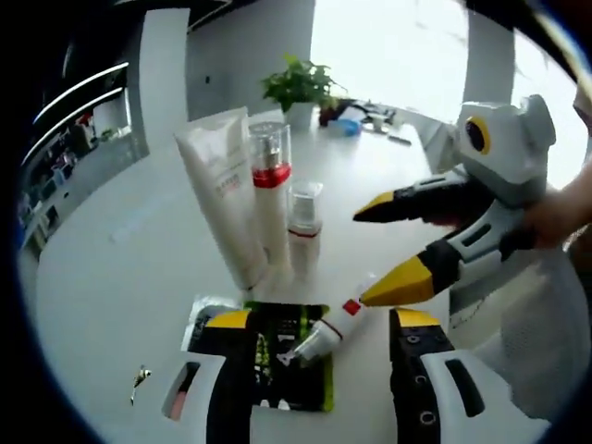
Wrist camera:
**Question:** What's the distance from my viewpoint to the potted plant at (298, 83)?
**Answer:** 680 mm

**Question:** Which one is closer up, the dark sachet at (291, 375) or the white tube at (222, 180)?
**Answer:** the white tube

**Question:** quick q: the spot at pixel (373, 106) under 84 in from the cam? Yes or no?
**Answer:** yes

